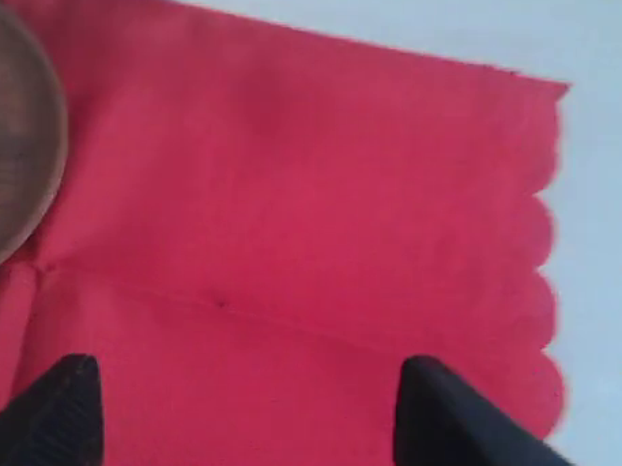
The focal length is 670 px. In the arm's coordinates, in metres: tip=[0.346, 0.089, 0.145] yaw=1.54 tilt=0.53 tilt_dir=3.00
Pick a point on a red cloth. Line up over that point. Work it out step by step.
Red cloth: at (293, 210)
Going straight down, the gripper lands at: (215, 363)
Gap right in the image ≈ 0.032 m
Gap up in the image ≈ 0.065 m
Image right, in the arm's axes = (cos(yaw), sin(yaw)) = (cos(1.54), sin(1.54)) = (0.031, 1.000)
Image up, in the arm's axes = (-sin(yaw), cos(yaw)) = (-1.000, 0.031)
Move = gap right × image right + gap up × image up = 0.032 × (0.031, 1.000) + 0.065 × (-1.000, 0.031) = (-0.064, 0.034) m
Target = tip + move = (0.346, 0.089) + (-0.064, 0.034) = (0.282, 0.123) m
Distance to move = √((-0.064)² + 0.034²) = 0.072 m
Lined up before the move (within 0.02 m)? 0.072 ≥ 0.02, so no
